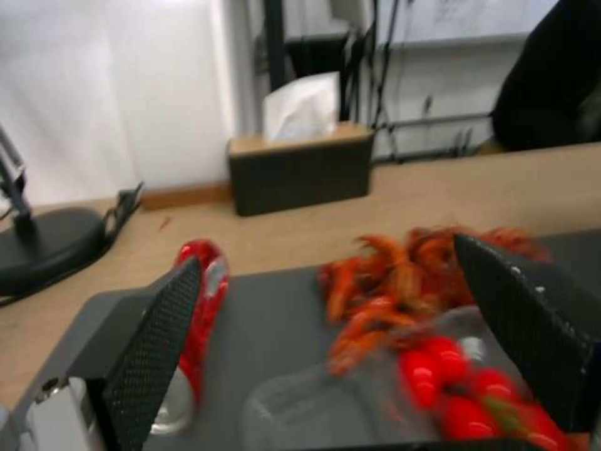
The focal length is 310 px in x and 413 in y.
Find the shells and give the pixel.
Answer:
(400,276)

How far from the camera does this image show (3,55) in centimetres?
49.5

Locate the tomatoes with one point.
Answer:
[464,389]

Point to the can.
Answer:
[203,294]
